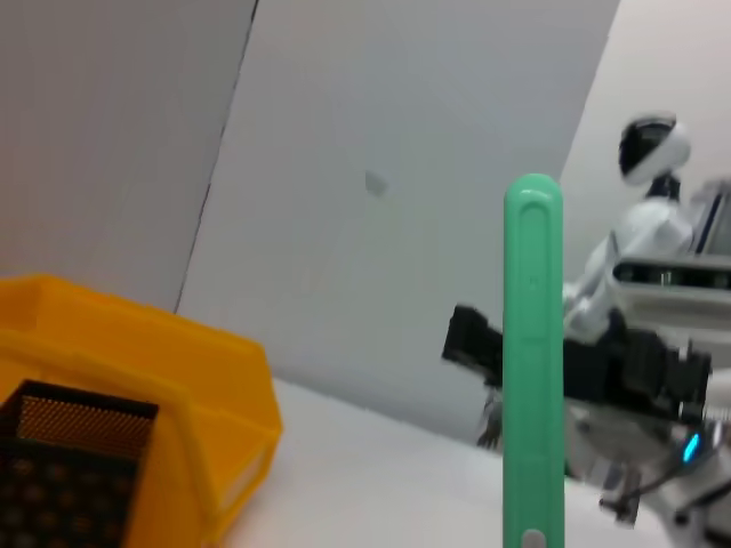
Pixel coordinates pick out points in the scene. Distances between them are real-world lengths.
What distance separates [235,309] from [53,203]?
31.9 centimetres

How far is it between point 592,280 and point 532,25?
1.464 metres

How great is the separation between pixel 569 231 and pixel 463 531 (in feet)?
6.673

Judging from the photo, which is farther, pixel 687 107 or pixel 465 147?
pixel 687 107

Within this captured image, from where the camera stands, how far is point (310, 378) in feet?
2.831

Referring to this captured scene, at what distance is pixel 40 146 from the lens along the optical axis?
21.51 inches

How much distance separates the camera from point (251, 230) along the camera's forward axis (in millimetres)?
856

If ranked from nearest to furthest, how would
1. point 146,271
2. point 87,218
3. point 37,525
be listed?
point 37,525 < point 87,218 < point 146,271

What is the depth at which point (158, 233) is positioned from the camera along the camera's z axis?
30.60 inches

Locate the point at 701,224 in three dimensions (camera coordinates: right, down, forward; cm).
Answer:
(94.4, -14.5, 192.9)

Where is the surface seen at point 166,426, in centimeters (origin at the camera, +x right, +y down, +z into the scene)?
(-10.8, 8.4, 39.5)

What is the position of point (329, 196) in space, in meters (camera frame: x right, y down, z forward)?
(-0.034, -0.097, 0.837)

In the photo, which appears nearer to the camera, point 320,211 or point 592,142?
point 320,211

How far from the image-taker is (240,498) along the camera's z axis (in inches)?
18.48

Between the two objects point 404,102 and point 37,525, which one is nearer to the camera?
point 37,525

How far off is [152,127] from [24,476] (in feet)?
1.498

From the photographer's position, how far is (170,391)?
38.9 cm

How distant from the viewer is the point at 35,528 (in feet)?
1.045

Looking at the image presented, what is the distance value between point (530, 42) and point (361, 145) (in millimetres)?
221

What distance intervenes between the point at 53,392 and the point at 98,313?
0.544 feet

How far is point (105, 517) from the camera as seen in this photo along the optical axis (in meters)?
0.323

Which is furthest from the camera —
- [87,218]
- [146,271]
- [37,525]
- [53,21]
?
[146,271]

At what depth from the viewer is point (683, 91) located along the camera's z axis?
2.376 m
